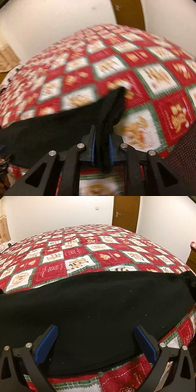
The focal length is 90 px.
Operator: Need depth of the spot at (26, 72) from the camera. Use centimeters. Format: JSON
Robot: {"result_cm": 63.4}
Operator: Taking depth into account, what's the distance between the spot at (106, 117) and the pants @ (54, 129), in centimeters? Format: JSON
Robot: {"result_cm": 12.1}
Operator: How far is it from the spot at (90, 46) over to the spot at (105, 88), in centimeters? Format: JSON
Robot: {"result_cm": 33.5}
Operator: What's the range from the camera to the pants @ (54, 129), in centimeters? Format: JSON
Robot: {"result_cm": 17.6}
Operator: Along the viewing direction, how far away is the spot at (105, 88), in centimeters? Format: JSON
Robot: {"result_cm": 21.0}
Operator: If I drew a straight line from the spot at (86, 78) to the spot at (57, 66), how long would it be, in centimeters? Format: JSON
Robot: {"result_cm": 22.7}
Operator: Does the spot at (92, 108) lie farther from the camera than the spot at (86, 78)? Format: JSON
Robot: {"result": false}
